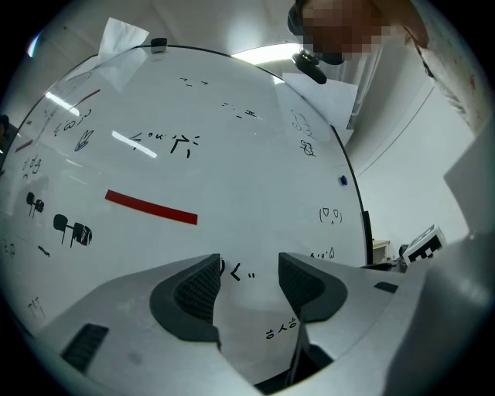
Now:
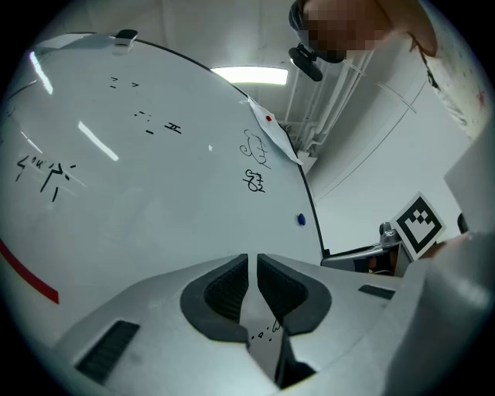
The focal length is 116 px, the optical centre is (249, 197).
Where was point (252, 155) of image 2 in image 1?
[301, 130]
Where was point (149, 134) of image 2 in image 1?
[240, 118]
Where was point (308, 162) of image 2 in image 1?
[345, 135]
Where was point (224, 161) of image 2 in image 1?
[286, 134]
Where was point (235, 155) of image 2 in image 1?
[291, 130]
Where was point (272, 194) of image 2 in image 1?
[320, 158]
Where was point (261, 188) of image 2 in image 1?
[312, 153]
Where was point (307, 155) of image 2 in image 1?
[345, 128]
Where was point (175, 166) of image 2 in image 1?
[262, 137]
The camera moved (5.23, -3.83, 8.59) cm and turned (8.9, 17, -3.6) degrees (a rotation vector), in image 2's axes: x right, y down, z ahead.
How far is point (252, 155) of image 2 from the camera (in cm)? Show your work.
In image 1: (301, 130)
Lens distortion: too large to triangulate
Depth by eye: about 22.7 cm
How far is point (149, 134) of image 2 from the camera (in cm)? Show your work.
In image 1: (240, 118)
Lens distortion: too large to triangulate
Depth by eye: about 10.1 cm
